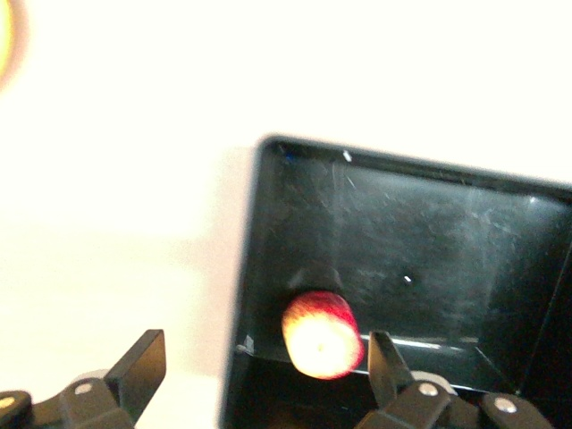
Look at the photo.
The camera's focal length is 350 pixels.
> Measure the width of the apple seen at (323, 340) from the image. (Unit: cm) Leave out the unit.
6.4
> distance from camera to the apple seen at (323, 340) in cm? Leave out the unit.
29.1
